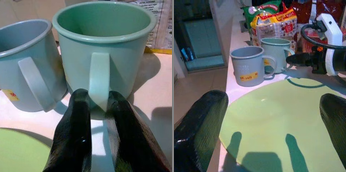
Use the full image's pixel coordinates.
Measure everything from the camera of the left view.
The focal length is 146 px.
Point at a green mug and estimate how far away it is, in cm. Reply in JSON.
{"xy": [105, 47], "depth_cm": 10.3}
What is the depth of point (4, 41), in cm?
17.0
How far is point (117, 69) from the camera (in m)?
0.123
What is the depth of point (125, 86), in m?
0.150
